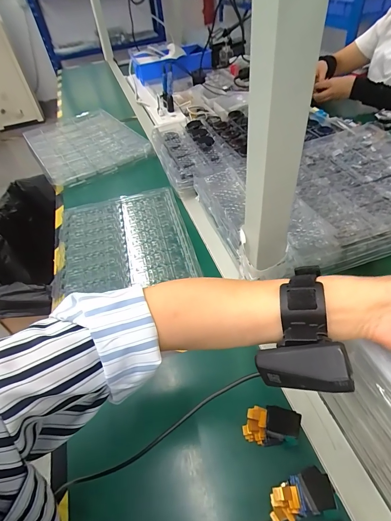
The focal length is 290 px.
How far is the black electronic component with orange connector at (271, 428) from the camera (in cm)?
34.0
